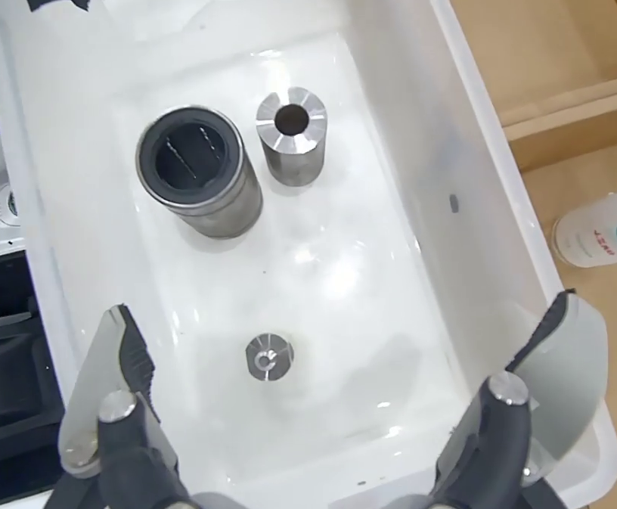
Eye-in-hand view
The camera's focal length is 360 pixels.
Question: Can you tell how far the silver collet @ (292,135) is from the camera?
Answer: 21.1 centimetres

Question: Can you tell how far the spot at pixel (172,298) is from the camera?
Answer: 23.6 centimetres

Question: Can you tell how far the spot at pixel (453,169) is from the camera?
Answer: 17.8 centimetres

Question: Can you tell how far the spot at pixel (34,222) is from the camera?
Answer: 14.4 centimetres

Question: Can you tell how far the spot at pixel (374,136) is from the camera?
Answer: 24.9 centimetres

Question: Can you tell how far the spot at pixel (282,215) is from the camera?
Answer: 24.3 centimetres

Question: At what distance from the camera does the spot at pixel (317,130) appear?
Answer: 19.7 centimetres

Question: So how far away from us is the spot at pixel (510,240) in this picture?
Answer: 14.7 centimetres

